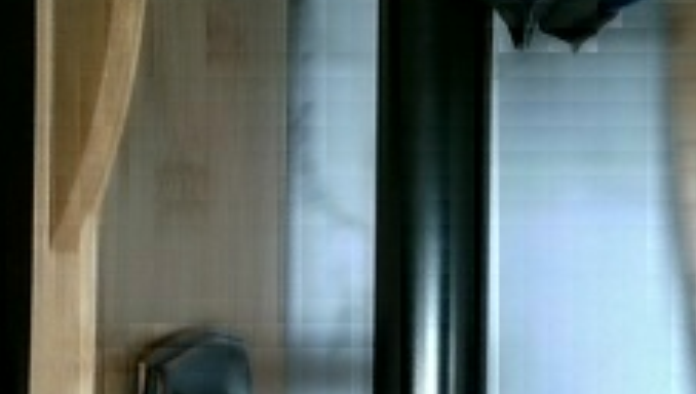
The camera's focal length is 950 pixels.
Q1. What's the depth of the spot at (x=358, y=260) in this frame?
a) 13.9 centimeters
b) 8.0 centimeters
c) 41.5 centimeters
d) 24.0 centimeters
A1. d

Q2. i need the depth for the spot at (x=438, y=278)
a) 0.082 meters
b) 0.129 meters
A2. b

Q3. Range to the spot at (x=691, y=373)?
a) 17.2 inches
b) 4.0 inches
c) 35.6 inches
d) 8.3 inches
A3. d

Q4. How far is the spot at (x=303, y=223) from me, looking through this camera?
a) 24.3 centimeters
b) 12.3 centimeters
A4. a

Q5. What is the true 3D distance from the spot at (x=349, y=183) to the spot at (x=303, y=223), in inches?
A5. 0.6 inches.

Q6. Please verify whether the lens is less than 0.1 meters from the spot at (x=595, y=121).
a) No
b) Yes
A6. a

